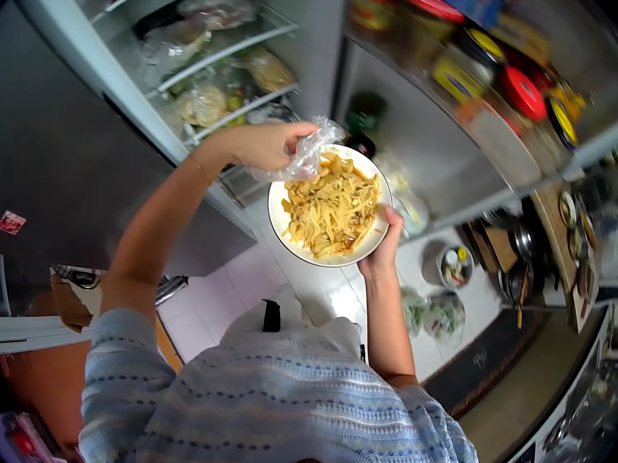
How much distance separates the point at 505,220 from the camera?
0.945 metres

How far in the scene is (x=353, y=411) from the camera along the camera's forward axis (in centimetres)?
19.2

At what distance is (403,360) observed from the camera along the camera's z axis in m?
0.363

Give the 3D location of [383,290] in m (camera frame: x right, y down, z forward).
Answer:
(0.121, 0.094, 0.376)

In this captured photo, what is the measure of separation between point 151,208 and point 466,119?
401mm

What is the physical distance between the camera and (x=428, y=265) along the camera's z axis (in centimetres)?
138.8

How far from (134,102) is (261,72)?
20.34 inches

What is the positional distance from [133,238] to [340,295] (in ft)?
4.063

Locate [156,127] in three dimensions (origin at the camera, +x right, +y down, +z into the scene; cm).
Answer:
(-30.8, -21.3, 39.8)

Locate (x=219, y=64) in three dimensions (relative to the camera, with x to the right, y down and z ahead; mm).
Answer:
(-323, -617, 708)

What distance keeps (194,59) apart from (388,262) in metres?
0.639

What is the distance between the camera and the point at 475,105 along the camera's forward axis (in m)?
0.216

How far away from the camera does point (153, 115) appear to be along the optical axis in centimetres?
37.2

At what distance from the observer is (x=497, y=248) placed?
3.532 feet

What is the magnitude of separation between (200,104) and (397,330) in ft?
2.615

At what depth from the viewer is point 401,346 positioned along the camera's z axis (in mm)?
370

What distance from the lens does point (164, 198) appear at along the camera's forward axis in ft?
0.814
